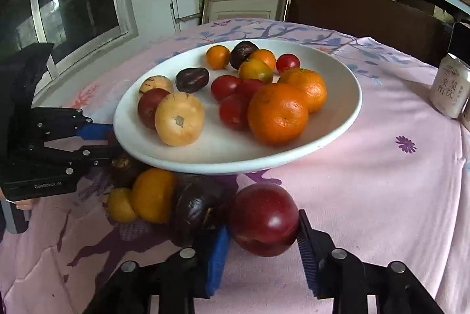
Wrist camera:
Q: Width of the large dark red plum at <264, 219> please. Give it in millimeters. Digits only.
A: 35
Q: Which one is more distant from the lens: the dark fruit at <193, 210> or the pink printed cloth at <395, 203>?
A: pink printed cloth
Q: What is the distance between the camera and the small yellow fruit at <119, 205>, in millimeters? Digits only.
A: 113
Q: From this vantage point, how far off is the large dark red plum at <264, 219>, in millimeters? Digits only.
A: 93
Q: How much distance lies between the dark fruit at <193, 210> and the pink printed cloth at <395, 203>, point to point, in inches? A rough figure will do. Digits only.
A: 6
